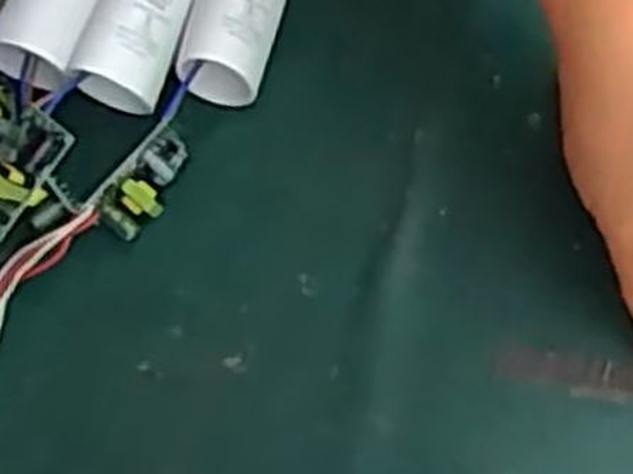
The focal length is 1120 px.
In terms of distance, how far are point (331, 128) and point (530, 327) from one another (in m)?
0.090

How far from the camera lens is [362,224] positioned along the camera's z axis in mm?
352

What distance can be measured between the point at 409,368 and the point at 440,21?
0.379 feet

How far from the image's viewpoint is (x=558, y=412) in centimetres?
32.7

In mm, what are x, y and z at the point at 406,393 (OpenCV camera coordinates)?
(27, 46, 334)

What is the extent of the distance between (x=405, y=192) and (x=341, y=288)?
0.036 m

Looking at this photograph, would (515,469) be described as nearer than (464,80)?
Yes

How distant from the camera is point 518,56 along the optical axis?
359mm

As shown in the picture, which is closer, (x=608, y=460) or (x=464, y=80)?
(x=608, y=460)

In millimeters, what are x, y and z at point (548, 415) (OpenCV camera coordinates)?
(68, 52, 327)

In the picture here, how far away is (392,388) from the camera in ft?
1.100

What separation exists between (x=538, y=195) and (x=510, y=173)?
11 mm

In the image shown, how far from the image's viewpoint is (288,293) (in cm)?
35.0

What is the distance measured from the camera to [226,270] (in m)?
0.354

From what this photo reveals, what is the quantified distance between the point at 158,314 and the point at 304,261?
4.7 centimetres

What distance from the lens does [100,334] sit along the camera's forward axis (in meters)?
0.351

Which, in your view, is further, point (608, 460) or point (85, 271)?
point (85, 271)

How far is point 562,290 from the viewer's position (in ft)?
1.107

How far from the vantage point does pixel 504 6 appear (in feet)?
1.191

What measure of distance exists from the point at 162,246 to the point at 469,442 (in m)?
0.112

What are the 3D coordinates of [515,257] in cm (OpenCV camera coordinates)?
(6.2, 0.7, 34.2)
